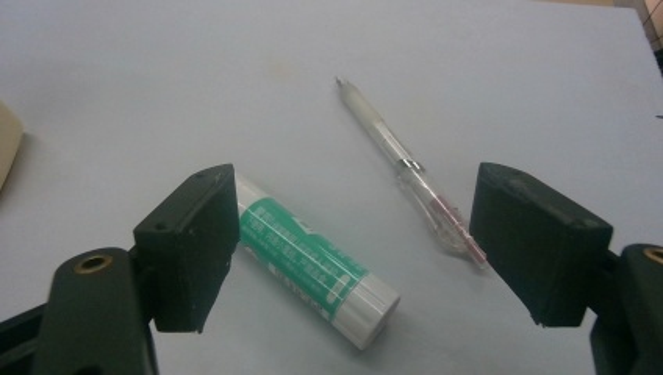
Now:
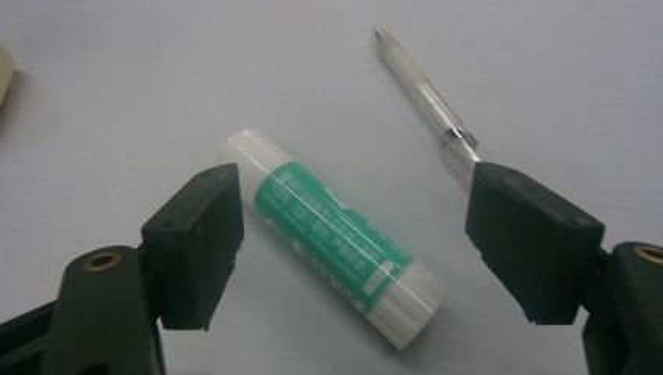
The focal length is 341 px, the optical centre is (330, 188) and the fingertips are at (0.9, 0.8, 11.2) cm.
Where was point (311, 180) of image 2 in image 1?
[282, 212]
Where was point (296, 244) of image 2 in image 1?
[271, 266]
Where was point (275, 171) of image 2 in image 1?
[251, 206]
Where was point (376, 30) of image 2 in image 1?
[337, 78]
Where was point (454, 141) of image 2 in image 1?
[405, 170]
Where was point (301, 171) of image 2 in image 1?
[273, 204]
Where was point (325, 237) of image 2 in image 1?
[294, 258]
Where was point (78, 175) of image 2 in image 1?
[80, 222]
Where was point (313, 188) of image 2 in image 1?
[283, 218]
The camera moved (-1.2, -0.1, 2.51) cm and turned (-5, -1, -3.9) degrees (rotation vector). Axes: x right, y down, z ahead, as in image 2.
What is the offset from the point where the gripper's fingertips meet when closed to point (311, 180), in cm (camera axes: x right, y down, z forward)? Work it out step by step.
In image 1: (282, 212)
Lens distortion: small
Without the rotation = (282, 212) rotated by (5, 1, 3.9) degrees = (288, 179)
Shift in x = 288 - 311 = -23 px
Pixels from centre = 288 - 330 = -42 px
Depth = (focal length × move right - pixels from centre × move ahead) / shift = (341 × (-1.2) - (-42) × 2.51) / (-23) = (-409.2 - (-105.42)) / (-23) = -303.78 / (-23) = 13.2 cm
Right of the camera = (x - centre x) × depth / focal length = (311 - 330) × 13.2 / 341 = -0.7 cm
Down from the camera = (y - centre y) × depth / focal length = (180 - 188) × 13.2 / 341 = -0.3 cm
Offset = (right, down, depth) - fingertips = (-0.7, -0.3, 13.2) - (0.9, 0.8, 11.2) = (-1.6, -1.1, 2.0) cm
Between the fingers? no
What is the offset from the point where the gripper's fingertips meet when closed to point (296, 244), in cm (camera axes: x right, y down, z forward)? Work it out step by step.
In image 1: (271, 266)
Lens distortion: small
Without the rotation = (271, 266) rotated by (5, 1, 3.9) degrees = (274, 231)
Shift in x = 274 - 296 = -22 px
Pixels from centre = 274 - 330 = -56 px
Depth = (focal length × move right - pixels from centre × move ahead) / shift = (341 × (-1.2) - (-56) × 2.51) / (-22) = (-409.2 - (-140.56)) / (-22) = -268.64 / (-22) = 12.2 cm
Right of the camera = (x - centre x) × depth / focal length = (296 - 330) × 12.2 / 341 = -1.2 cm
Down from the camera = (y - centre y) × depth / focal length = (244 - 188) × 12.2 / 341 = 2.0 cm
Offset = (right, down, depth) - fingertips = (-1.2, 2.0, 12.2) - (0.9, 0.8, 11.2) = (-2.1, 1.2, 1.0) cm
Between the fingers? maybe
